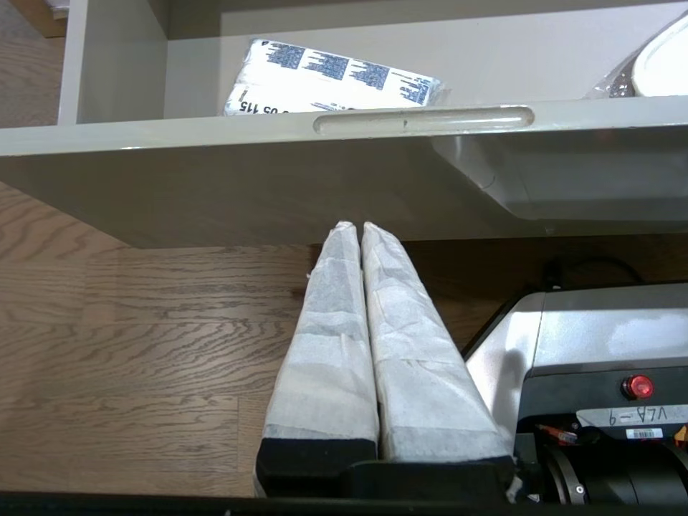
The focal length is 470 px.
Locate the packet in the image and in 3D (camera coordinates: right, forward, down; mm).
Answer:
(331,76), at (-13, 476, -183)

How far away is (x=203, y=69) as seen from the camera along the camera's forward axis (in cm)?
52.4

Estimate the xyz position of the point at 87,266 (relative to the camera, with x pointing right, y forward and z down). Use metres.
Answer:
(-0.503, 0.893, 0.016)

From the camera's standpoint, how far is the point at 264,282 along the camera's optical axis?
87.7 centimetres

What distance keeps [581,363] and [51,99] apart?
1.111 metres

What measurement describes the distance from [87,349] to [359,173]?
0.767 meters

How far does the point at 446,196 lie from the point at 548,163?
73 millimetres

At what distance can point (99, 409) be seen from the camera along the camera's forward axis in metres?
0.828

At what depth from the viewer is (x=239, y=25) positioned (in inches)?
21.08

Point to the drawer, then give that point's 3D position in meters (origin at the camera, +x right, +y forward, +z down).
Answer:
(216, 178), at (-0.086, 0.314, -0.053)

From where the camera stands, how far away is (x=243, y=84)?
0.472 m

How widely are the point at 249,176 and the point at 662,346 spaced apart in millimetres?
551

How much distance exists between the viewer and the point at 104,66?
376 millimetres

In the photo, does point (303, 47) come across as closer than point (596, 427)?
Yes

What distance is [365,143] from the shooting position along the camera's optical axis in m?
0.275

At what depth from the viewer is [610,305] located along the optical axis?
1.970 ft

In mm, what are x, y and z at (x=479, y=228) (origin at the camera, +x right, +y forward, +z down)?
(119, 423, -25)

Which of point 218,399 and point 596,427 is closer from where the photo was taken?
point 596,427

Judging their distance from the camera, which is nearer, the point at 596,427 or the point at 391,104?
the point at 391,104
